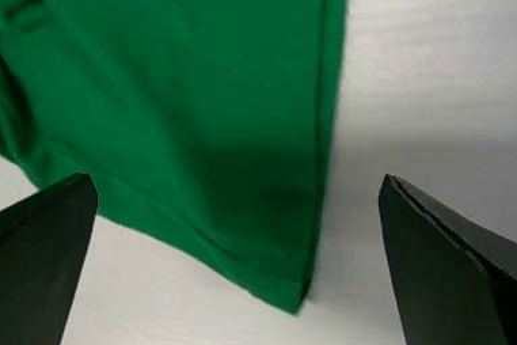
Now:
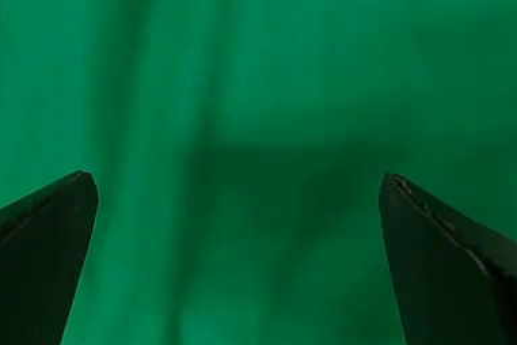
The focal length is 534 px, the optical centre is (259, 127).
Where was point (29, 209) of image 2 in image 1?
on the gripper
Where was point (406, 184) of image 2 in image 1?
on the gripper
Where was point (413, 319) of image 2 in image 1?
on the gripper
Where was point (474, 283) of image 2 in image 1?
on the gripper
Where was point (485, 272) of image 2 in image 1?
on the gripper
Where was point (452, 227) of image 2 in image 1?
on the gripper
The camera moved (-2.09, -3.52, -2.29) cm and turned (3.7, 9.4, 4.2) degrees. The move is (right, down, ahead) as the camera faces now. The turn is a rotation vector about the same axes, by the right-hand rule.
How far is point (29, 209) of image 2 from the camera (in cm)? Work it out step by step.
Same point in image 1: it moves with the camera, so can't triangulate
Depth by eye ≈ 11.1 cm
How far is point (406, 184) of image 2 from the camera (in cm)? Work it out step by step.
Same point in image 1: it moves with the camera, so can't triangulate
Depth by eye ≈ 13.6 cm
